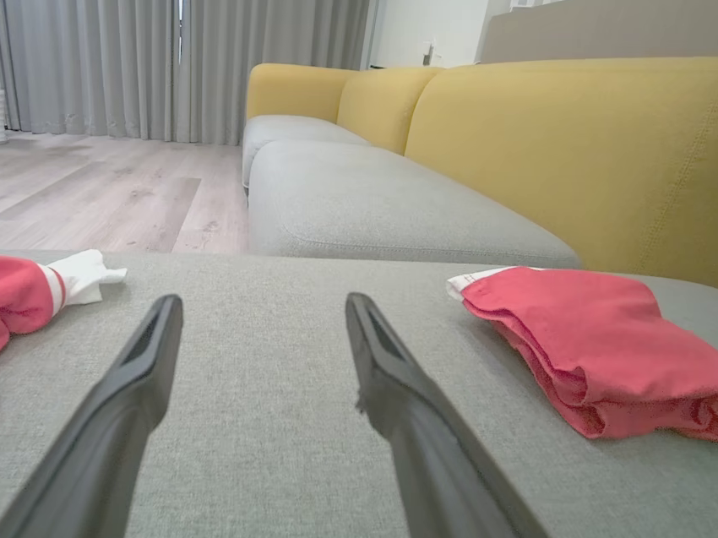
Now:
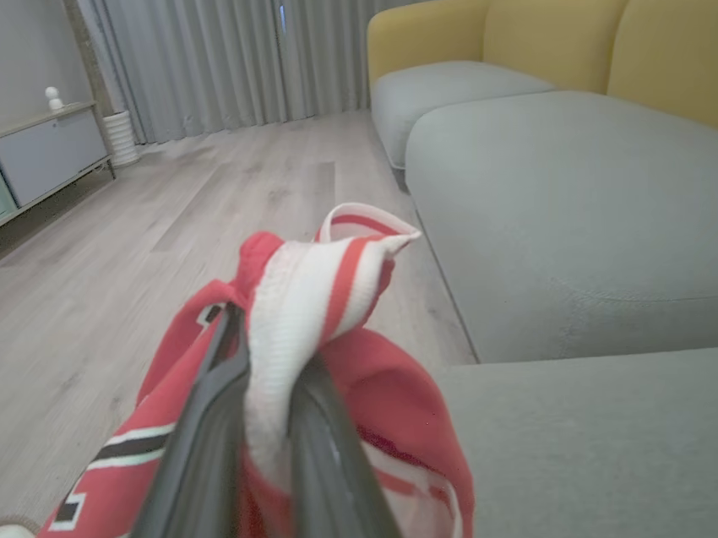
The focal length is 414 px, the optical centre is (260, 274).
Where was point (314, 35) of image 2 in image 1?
[206, 70]
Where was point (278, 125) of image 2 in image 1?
[161, 142]
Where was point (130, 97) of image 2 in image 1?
[10, 80]
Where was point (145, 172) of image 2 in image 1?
[9, 154]
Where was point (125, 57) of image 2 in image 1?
[13, 40]
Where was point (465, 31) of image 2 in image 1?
[326, 97]
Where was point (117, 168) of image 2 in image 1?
out of view
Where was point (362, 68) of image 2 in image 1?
[245, 111]
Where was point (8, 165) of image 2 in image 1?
out of view
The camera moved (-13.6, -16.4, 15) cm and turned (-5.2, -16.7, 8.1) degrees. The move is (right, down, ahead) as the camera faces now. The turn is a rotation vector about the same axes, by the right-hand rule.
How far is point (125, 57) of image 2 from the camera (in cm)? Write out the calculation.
In image 1: (13, 40)
Lens distortion: small
With the camera's turn undone = (13, 40) rotated by (5.2, 16.7, -8.1) degrees = (119, 49)
Disparity in y = 49 - 57 = -8 px, too small to triangulate
Estimated depth ~ 335.3 cm
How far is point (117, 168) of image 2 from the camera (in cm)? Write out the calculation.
In image 1: out of view, so can't triangulate
Estimated depth ~ 299.8 cm
